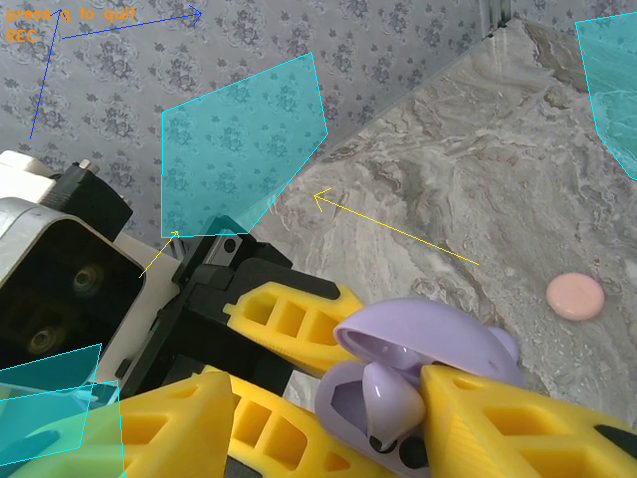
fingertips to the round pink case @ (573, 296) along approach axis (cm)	25.2
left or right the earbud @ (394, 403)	right
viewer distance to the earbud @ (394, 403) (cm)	8.4
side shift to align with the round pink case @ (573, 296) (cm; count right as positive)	25.1
